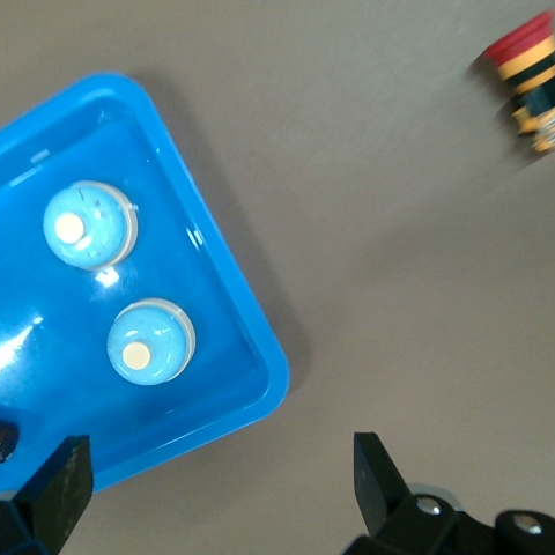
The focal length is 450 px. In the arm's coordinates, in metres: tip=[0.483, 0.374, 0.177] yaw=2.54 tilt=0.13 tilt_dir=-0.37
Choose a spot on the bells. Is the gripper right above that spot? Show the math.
Bells: pixel (149, 342)
Where the gripper would land: (261, 333)
Error right in the picture ≈ -0.078 m
Error up in the picture ≈ -0.006 m
Picture right, in the arm's axes = (cos(yaw), sin(yaw)) = (cos(2.54), sin(2.54)) = (-0.824, 0.566)
Picture up, in the arm's axes = (-sin(yaw), cos(yaw)) = (-0.566, -0.824)
Move = error right · picture right + error up · picture up = -0.078 · (-0.824, 0.566) + (-0.006) · (-0.566, -0.824) = (0.068, -0.039) m
New position = tip + move = (0.483, 0.374) + (0.068, -0.039) = (0.551, 0.335) m
Distance to move = √(0.068² + (-0.039)²) = 0.078 m
Lined up (within 0.02 m)? 0.078 ≥ 0.02, so no
